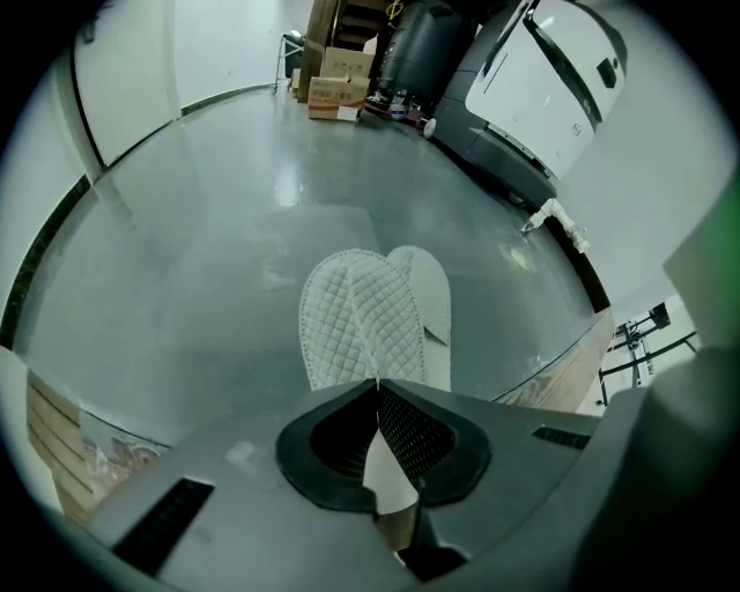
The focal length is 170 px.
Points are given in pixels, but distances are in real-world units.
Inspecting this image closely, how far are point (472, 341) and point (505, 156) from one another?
2.382 feet

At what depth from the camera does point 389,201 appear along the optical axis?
36.3 cm

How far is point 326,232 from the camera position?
275 mm

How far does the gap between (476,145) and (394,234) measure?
2.137ft

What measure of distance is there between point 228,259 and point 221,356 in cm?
14.0

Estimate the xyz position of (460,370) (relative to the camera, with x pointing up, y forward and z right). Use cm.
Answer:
(-10.9, 21.8, 12.5)

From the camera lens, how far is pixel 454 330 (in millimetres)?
247

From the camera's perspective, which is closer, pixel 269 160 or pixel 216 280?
pixel 216 280

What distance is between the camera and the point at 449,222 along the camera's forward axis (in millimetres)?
385

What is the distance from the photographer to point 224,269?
0.667 ft

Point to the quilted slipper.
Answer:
[347,319]

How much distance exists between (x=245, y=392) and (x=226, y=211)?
1.024 ft

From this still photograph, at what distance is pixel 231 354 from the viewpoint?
0.162 m

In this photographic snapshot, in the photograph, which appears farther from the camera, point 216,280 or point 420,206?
point 420,206

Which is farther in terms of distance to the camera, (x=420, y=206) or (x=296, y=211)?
(x=420, y=206)

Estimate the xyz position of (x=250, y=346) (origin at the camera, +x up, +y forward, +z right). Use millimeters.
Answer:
(-61, 172, -140)

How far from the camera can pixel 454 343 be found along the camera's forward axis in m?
0.236

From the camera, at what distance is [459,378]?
8.37 inches
